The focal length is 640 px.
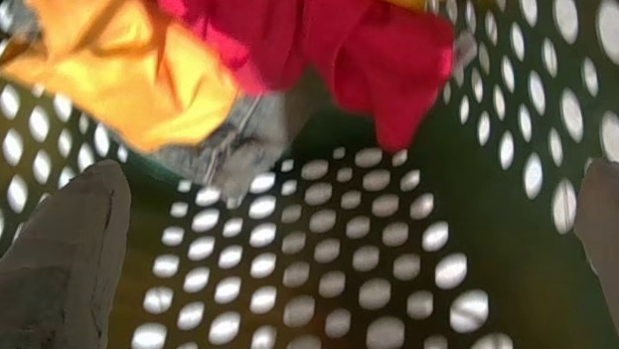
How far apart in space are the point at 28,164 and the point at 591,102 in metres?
0.272

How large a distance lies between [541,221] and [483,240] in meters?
0.038

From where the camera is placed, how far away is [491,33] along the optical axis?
305mm

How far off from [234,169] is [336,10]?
0.157m

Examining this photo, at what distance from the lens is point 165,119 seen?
36.5 cm

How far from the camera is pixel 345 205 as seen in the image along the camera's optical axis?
0.376m

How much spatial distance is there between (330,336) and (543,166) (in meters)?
0.120

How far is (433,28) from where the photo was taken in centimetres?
29.6

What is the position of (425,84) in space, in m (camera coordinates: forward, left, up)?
(0.298, -0.053, 0.041)

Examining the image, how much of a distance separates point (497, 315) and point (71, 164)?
0.256 m

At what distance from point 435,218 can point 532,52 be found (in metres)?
0.106

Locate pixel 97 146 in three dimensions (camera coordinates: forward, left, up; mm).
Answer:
(411, 136, 18)

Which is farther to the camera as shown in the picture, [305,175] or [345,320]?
[305,175]

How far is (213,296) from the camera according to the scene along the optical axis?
330 millimetres

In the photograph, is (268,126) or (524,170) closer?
(524,170)

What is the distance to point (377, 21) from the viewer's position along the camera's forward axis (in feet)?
0.972

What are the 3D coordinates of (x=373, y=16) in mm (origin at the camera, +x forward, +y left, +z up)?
(296, -29, 72)

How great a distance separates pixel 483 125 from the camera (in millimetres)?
337

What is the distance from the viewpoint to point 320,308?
307 millimetres

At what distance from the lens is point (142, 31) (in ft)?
1.035
